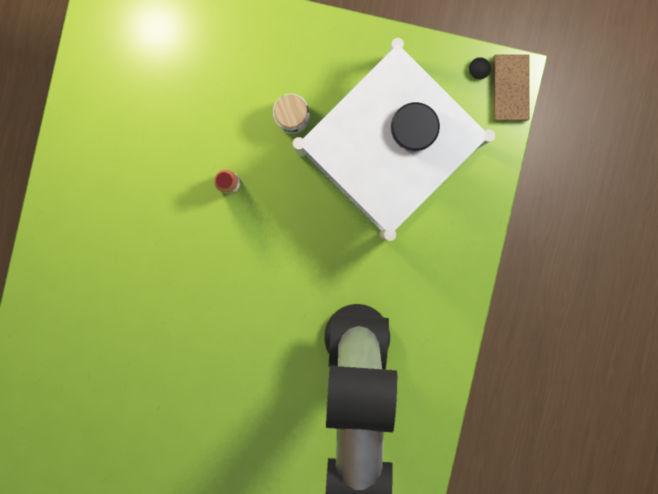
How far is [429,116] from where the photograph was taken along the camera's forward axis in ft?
7.69

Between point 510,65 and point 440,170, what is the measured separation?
1.065 feet

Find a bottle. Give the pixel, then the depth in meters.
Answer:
(227,181), 2.479 meters

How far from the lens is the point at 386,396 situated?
2.05 meters

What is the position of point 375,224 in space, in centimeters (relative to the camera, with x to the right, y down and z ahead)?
(8.9, -4.4, 259.6)

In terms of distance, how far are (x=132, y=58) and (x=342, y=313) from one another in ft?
2.09

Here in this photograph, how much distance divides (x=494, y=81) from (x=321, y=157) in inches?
16.53

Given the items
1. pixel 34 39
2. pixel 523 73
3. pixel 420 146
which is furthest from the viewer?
pixel 34 39

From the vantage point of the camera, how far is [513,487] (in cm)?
337.3

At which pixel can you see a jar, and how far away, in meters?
(291, 114), 2.491 meters

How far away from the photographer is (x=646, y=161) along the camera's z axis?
3364 mm

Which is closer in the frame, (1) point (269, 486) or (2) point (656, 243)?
(1) point (269, 486)

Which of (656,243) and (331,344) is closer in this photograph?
(331,344)

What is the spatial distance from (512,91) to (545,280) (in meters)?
0.90

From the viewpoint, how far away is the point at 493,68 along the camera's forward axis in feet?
8.51

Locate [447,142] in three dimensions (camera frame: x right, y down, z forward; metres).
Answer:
(0.208, -0.183, 2.379)

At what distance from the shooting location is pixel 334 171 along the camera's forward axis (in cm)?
238.0

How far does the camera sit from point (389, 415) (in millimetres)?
2048

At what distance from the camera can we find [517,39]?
336.1cm
